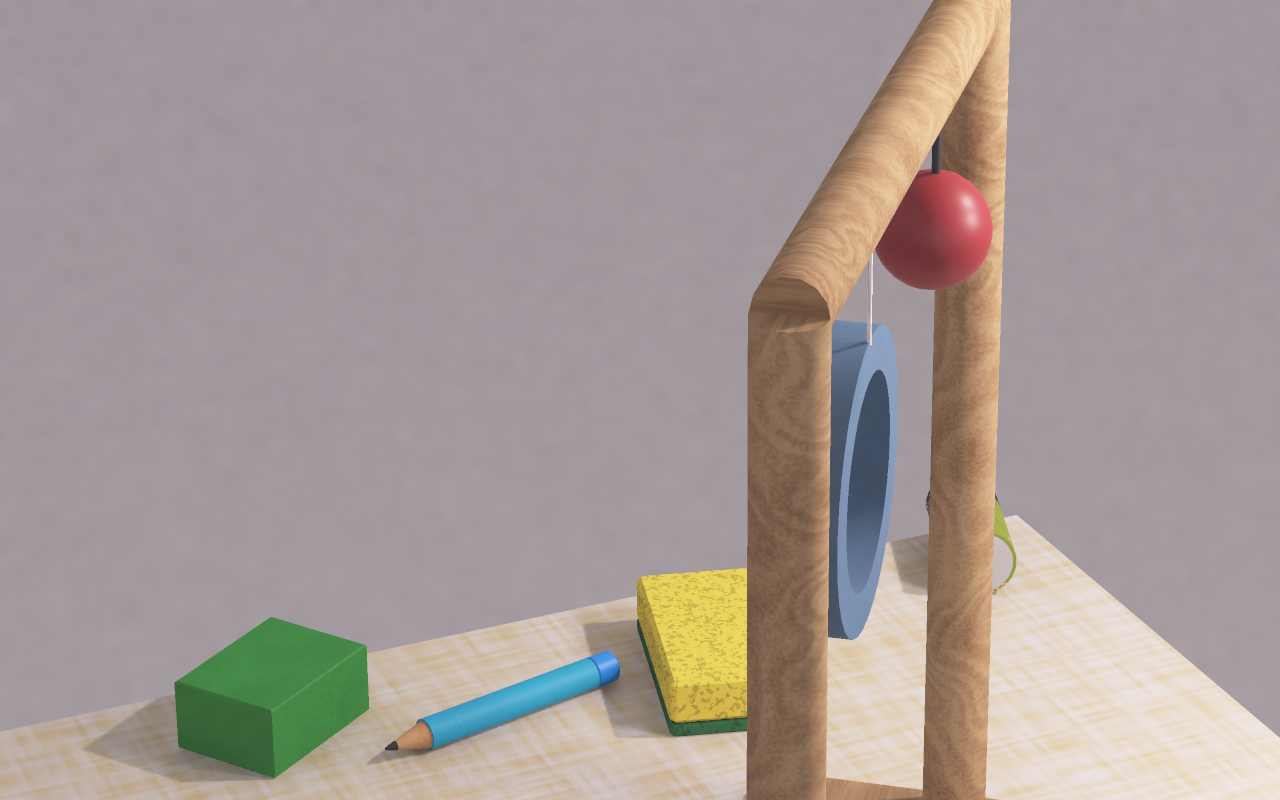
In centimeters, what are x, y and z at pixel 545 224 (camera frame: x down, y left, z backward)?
(-20.6, 11.1, -464.8)

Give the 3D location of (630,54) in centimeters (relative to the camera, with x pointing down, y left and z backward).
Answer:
(-45.1, 1.2, -517.2)

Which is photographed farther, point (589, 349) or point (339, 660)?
point (589, 349)

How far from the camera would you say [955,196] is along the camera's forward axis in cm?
138.4

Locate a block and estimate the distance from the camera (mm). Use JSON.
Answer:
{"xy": [272, 696], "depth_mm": 1629}

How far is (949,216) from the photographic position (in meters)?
1.380

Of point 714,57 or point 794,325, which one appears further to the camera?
point 714,57

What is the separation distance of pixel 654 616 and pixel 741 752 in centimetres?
8.4

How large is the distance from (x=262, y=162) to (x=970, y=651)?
3.374 m

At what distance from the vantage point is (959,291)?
4.831ft

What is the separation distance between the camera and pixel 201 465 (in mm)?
4069

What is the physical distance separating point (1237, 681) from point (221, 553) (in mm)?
998

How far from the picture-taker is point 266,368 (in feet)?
14.061

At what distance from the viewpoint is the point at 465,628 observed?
374.4cm

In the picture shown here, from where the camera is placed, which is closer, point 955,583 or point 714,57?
point 955,583

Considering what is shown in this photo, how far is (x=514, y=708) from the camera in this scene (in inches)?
65.63

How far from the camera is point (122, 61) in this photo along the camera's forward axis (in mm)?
5165

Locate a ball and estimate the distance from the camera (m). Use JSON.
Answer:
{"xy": [937, 232], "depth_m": 1.380}

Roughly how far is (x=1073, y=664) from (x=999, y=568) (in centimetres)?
7.1
